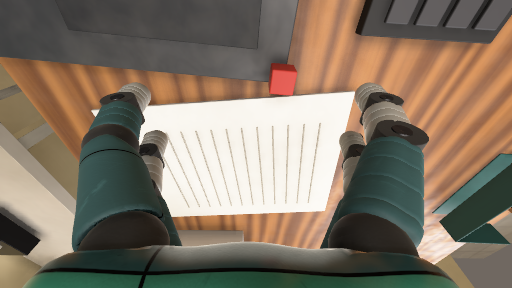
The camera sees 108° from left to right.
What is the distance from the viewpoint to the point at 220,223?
517mm

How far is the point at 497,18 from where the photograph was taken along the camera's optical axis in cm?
20.6

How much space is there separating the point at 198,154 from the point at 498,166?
1.925ft

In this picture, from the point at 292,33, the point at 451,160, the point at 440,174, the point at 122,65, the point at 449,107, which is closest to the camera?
the point at 292,33

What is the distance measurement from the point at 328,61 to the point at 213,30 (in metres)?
0.15

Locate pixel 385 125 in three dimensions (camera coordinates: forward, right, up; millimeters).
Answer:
(77, 52, 7)

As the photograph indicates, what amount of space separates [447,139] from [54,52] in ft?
2.00

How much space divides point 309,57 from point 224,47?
0.370 feet

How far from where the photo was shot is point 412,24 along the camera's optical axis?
0.21 meters

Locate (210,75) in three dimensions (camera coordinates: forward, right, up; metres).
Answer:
(0.252, -0.061, 0.091)

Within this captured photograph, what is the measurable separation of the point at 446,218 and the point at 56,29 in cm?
77.6

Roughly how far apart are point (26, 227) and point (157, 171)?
1.14m

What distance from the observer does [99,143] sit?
65mm

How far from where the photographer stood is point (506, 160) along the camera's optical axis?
14.28 inches

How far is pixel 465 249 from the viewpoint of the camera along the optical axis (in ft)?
7.63

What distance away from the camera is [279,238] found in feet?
1.86

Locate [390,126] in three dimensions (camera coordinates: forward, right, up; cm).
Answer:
(7.6, 5.4, 0.7)

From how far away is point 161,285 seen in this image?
0.03 m

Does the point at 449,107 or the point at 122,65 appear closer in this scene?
the point at 122,65

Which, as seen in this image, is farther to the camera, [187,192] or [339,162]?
[187,192]

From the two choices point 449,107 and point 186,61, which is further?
point 449,107

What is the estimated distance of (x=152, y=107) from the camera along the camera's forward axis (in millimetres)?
295

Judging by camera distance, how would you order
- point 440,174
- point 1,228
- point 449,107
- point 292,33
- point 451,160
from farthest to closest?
point 1,228
point 440,174
point 451,160
point 449,107
point 292,33
